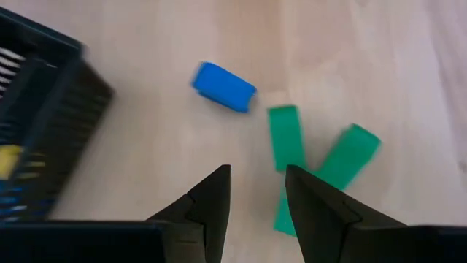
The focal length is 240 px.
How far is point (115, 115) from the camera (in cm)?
17.7
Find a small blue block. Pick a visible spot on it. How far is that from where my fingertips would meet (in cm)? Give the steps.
Where the fingertips would meet: at (257, 175), depth ≈ 11.0 cm
Small blue block: at (217, 84), depth ≈ 14.9 cm
Forward = object depth - fingertip depth = 14.9 - 11.0 = 3.9 cm
Right of the fingertips ≈ -2.1 cm
Down from the fingertips ≈ -5.0 cm
Total distance = sqrt(forward^2 + right^2 + down^2) = sqrt(3.9^2 + (-2.1)^2 + (-5.0)^2) = 6.7 cm
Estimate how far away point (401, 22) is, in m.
0.158
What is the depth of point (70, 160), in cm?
15.9
